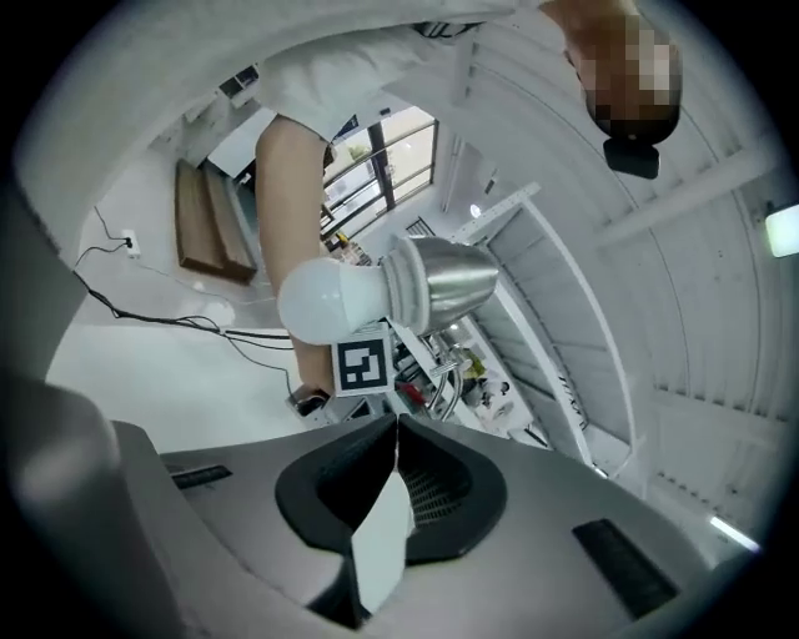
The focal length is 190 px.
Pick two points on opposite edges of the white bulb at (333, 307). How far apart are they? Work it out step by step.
Actual size ≈ 4.3 cm
Opposite edges: (333, 260), (333, 342)
Apparent size = 342 − 260 = 82 px
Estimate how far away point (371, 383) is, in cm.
19.6
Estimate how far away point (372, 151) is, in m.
3.410
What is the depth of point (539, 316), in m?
1.180
